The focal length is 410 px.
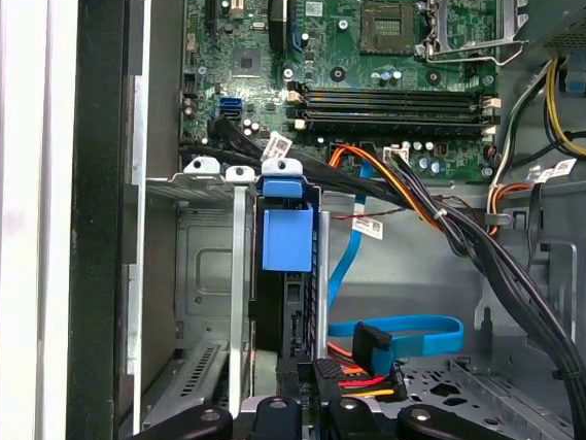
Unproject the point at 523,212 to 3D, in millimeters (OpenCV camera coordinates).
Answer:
(154, -5, 276)

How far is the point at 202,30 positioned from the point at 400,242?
0.231 m

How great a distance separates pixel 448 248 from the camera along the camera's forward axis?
13.36 inches

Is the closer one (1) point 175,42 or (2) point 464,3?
(1) point 175,42

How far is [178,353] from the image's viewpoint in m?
0.319

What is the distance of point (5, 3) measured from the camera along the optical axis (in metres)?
0.329

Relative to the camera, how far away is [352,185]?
26.3 cm

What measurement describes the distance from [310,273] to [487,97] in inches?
8.77

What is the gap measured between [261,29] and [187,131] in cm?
9.8

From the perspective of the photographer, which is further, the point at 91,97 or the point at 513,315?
the point at 513,315

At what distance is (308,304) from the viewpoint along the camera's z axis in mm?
186

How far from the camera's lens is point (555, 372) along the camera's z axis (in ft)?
0.693

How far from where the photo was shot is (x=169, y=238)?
298 millimetres

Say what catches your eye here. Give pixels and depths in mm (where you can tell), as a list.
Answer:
- flat blue ribbon cable (440, 343)
- green motherboard (365, 61): 321 mm
- grey sheet-metal drive cage (200, 267): 325 mm

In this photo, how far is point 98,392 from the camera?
0.155 metres

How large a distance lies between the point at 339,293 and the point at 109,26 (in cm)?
25.0

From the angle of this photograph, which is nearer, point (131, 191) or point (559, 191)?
point (131, 191)

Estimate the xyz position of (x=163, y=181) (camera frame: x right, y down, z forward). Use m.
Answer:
(-0.056, -0.016, 0.174)
